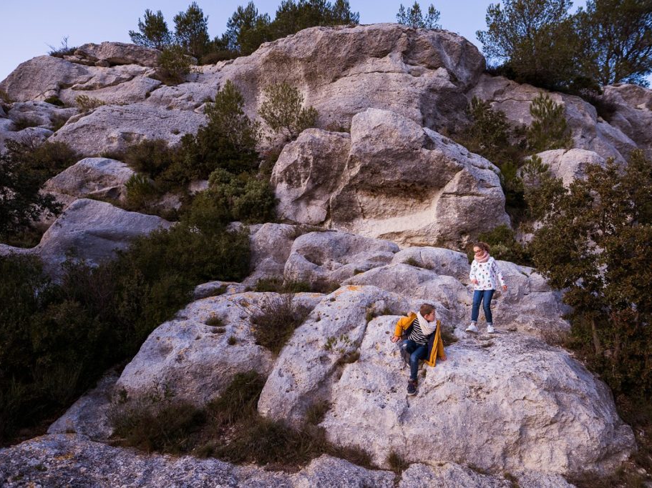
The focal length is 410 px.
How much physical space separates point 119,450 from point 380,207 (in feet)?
39.8

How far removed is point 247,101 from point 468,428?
23275 mm

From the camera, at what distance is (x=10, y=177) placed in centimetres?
1142

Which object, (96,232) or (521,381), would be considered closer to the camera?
(521,381)

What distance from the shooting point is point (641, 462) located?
20.2 feet

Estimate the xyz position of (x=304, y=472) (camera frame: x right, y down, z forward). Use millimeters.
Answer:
(-308, 3355, 6030)

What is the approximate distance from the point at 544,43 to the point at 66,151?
27.3 metres

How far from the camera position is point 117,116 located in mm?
22584

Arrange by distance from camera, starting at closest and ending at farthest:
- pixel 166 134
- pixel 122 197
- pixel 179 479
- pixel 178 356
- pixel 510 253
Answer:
1. pixel 179 479
2. pixel 178 356
3. pixel 510 253
4. pixel 122 197
5. pixel 166 134

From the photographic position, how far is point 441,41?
80.8 ft

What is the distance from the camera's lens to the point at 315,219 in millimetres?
16713

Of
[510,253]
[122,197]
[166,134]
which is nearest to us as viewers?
[510,253]

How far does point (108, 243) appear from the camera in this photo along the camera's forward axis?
1344 centimetres

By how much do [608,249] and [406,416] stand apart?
15.7ft

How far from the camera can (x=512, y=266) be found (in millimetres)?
10493

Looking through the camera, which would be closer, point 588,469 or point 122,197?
point 588,469

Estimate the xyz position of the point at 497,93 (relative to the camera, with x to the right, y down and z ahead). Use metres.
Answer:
(10.64, -9.29, 25.02)

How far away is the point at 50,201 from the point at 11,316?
5.69m

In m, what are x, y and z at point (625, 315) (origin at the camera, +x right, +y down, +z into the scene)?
(5.45, 1.30, 7.27)

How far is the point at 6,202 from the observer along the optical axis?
36.5 feet

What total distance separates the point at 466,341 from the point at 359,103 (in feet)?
55.6

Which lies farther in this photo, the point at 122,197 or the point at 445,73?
the point at 445,73

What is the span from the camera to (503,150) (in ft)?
63.9
